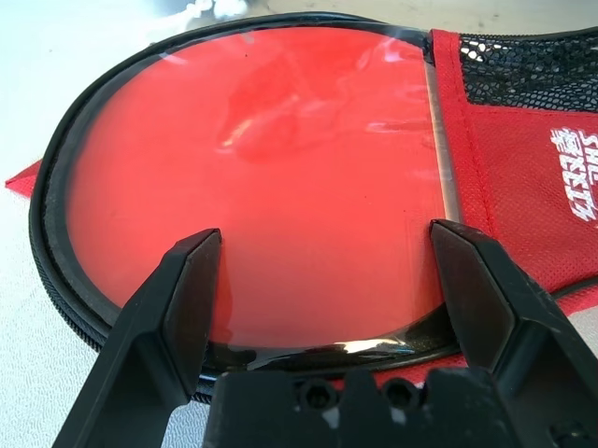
The distance from the camera to pixel (123, 429) is 6.7 centimetres.
Relative to the camera, pixel (100, 407) sits at a depth of 6.1 centimetres.
The estimated distance from pixel (167, 234) to pixel (228, 157) is 4.0 centimetres.
Pixel (167, 234) appears at a camera distance of 13.2 centimetres.
Given pixel (228, 157) and pixel (289, 50), the farther one from the lens is pixel (289, 50).
